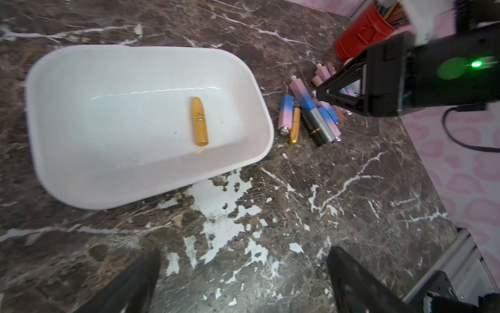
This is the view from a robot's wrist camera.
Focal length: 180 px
Question: gripper has to go right for the gold lipstick? Yes or no?
Answer: no

Question: Tell me whether the jaws would still fall short of the white storage box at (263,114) once pushed 34 centimetres along their axis. Yes or no?
Answer: no

Question: What advance is still needed to bring the fingertips level with the gold lipstick? Answer in a sentence.
Answer: It's 18.9 centimetres.

Question: Please tell me how far I should go up or down in the tool frame to center on the white storage box. Tell me briefly.
Answer: Approximately 2.2 centimetres up.

Question: How much left-right adjustment before the fingers are lined up with the white storage box? Tell me briefly.
Answer: Estimate: 2.7 centimetres right.

